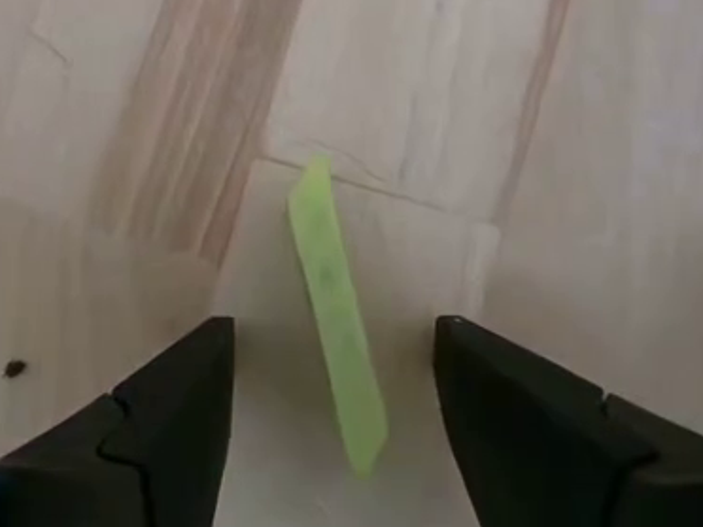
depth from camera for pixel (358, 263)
11.0 centimeters, roughly.
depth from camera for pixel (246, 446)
10.9 centimeters, roughly.
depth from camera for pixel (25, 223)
10.2 centimeters, roughly.
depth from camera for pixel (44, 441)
6.2 centimeters, roughly.
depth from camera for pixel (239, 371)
10.8 centimeters, roughly.
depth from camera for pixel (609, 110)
11.4 centimeters, roughly.
